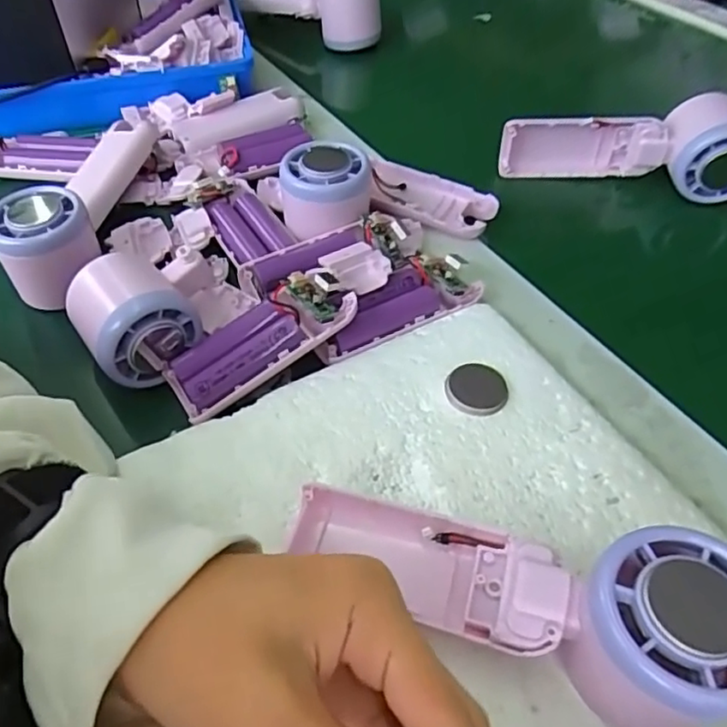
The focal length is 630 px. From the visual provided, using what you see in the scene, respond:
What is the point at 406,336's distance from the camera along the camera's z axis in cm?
35.0

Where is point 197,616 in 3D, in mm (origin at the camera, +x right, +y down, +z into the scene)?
(-48, 74, 182)

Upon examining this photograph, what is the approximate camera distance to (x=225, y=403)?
314 mm

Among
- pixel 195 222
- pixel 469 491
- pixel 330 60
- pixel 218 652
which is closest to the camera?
pixel 218 652

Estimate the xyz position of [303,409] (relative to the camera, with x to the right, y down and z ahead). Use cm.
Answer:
(-3.0, 2.3, 31.6)

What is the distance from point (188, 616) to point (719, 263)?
50.9 cm

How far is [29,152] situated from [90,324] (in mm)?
211

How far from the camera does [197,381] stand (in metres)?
0.312

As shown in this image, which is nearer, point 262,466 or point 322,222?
point 262,466

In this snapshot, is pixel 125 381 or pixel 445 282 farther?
pixel 445 282

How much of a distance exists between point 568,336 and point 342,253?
0.137m

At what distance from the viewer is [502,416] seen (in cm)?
31.5

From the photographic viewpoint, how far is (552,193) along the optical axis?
484 millimetres

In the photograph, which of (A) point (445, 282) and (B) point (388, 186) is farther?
(B) point (388, 186)

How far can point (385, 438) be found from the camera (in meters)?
0.306

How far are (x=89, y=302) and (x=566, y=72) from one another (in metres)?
0.753

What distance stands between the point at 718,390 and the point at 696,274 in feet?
0.361

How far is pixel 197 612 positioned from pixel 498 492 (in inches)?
6.08

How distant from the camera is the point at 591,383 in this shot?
13.49 inches

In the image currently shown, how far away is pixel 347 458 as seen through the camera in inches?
11.73

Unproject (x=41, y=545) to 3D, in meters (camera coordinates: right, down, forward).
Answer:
(-0.103, 0.058, 0.195)

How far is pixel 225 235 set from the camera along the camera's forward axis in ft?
1.315

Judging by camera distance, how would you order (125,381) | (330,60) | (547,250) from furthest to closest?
(330,60) → (547,250) → (125,381)
